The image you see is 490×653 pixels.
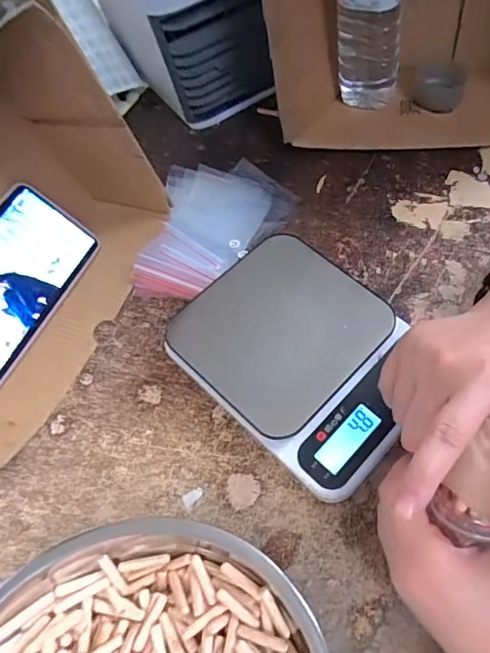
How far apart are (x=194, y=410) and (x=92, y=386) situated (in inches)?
3.50

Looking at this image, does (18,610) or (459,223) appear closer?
(18,610)

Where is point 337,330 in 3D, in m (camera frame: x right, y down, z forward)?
(0.074, 0.004, 0.341)

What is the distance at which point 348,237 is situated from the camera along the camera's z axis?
1.389 ft

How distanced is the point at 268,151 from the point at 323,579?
0.415 meters

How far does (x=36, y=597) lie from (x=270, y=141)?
44.5 centimetres

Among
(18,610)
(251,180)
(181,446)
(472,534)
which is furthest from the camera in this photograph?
(251,180)

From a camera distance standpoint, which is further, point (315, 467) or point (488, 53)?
point (488, 53)

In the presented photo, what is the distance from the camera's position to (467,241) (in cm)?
39.2

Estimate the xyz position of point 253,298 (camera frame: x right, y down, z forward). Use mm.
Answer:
(11, -21, 360)

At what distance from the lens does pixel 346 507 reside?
12.14 inches

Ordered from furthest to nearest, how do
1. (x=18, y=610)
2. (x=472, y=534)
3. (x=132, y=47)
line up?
(x=132, y=47) → (x=18, y=610) → (x=472, y=534)

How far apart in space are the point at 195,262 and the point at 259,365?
0.130 m

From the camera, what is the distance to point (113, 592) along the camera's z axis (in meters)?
0.286

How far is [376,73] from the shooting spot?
474mm

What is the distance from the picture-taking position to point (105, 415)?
1.269 feet

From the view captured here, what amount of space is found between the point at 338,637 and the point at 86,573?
0.159 meters

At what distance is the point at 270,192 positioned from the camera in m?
0.453

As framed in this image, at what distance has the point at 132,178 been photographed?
0.443m

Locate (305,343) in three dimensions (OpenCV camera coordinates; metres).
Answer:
(0.049, 0.013, 0.341)

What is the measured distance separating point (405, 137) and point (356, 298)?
8.92 inches

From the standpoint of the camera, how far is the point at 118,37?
0.554 meters

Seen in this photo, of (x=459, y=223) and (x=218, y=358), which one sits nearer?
(x=218, y=358)
